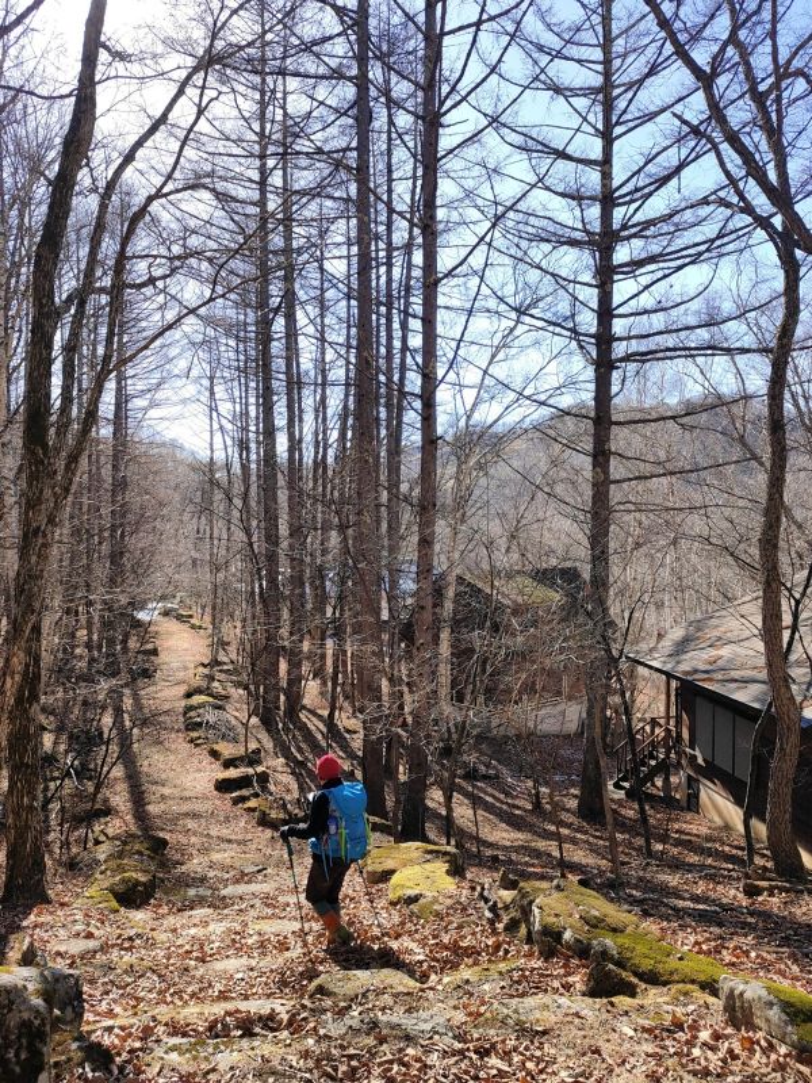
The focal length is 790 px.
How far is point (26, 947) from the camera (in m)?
6.344
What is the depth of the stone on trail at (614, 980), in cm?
531.6
